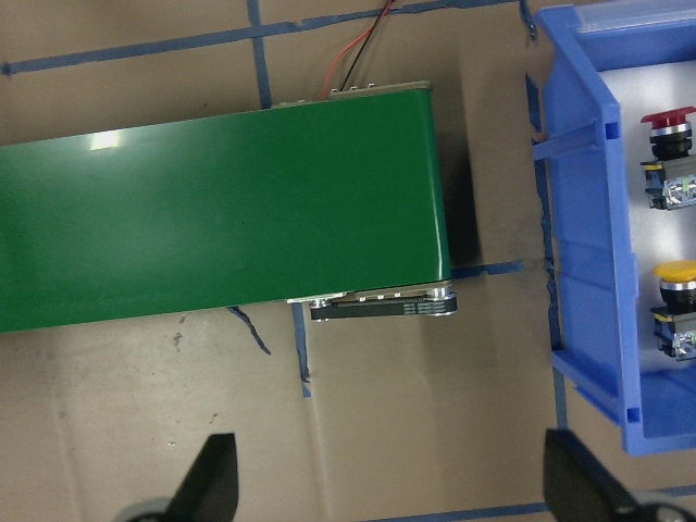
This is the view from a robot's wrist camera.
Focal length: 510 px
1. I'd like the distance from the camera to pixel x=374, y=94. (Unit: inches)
Looks like 15in.
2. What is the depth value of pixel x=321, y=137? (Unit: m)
I'd estimate 0.40m.
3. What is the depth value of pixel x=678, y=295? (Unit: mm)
Roughly 410mm.
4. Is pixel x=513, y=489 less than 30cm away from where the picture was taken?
no
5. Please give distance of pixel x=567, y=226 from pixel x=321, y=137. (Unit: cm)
Around 22cm.
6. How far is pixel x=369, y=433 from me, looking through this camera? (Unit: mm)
It's about 490mm away.
